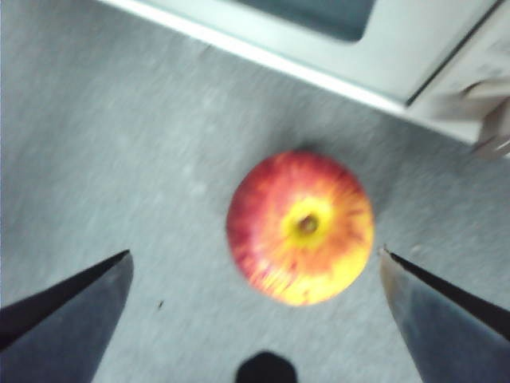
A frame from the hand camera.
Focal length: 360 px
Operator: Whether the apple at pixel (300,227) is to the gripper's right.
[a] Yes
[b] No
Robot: a
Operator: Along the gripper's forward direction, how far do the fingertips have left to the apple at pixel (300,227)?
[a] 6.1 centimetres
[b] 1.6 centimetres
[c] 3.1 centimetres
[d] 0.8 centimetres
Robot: c
